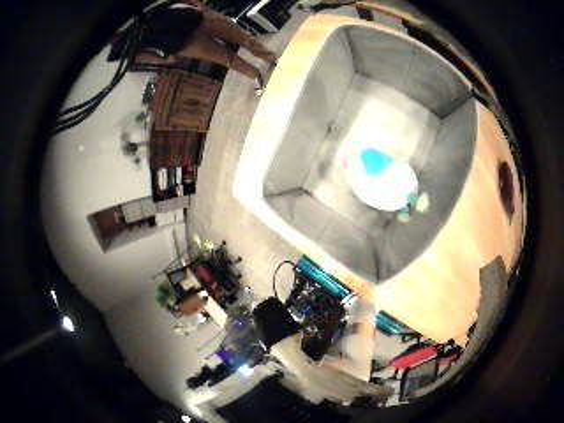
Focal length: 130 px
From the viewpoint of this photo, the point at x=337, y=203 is 28.6 cm away.
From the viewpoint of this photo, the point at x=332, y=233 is 21.3 cm away.
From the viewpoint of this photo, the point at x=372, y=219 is 24.8 cm away.
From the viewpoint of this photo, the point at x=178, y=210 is 250.4 cm away.
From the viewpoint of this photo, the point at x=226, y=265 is 209.0 cm away.
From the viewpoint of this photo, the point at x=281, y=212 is 21.1 cm away.
